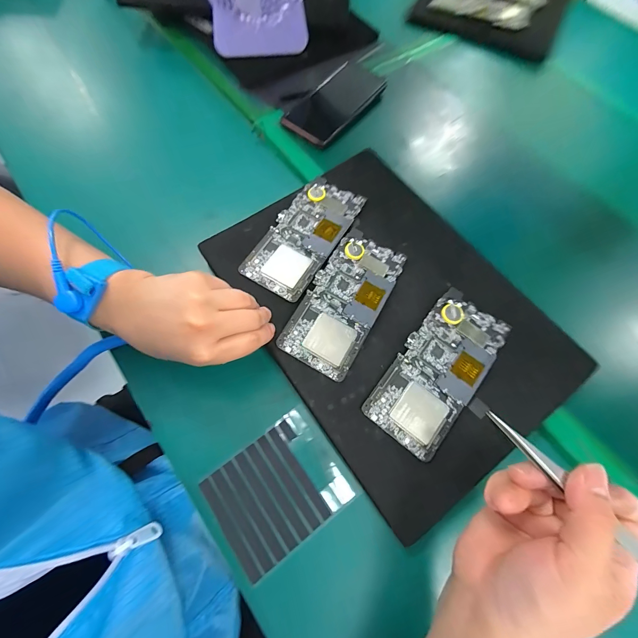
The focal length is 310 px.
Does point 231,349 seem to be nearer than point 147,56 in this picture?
Yes

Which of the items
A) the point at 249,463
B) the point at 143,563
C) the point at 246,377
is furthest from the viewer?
the point at 246,377

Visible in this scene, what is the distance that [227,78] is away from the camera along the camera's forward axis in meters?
0.46

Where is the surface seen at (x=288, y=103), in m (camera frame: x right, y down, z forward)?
(-0.043, -0.304, 0.432)

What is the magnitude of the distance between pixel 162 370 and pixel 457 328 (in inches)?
11.87

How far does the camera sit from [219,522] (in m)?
0.27

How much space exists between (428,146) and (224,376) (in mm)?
550

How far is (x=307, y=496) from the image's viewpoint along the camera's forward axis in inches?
10.90

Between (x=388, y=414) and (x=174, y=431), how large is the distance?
0.20 meters

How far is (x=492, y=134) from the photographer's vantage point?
1.846 feet

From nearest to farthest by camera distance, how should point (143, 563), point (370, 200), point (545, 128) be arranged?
point (143, 563) → point (370, 200) → point (545, 128)

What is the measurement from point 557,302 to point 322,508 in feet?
2.35

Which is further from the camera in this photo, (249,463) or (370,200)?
(370,200)

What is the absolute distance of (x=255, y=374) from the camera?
12.53 inches

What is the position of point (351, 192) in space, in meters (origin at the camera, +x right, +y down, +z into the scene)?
(0.038, -0.150, 0.361)

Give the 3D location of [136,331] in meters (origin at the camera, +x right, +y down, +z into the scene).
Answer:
(-0.138, 0.009, 0.231)

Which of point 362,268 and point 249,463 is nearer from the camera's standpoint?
point 249,463

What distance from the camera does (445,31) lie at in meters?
0.49

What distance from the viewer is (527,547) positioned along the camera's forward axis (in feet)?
0.58

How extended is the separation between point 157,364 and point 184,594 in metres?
0.21

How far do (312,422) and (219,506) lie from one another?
0.11 m

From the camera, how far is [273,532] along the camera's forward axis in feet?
0.87

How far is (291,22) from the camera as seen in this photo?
425 millimetres
